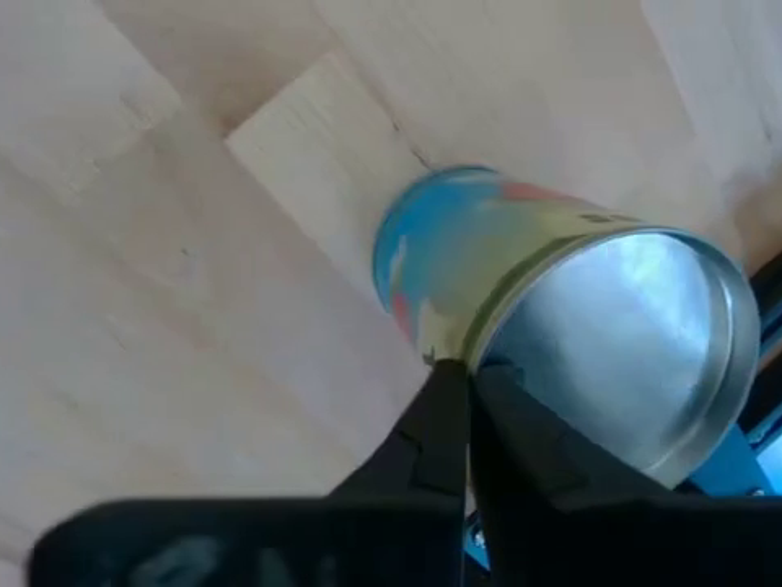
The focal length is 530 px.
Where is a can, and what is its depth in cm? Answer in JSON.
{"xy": [531, 279], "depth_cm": 10.1}
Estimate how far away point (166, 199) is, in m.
0.159
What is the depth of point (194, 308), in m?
0.173
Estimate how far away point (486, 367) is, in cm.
9.9
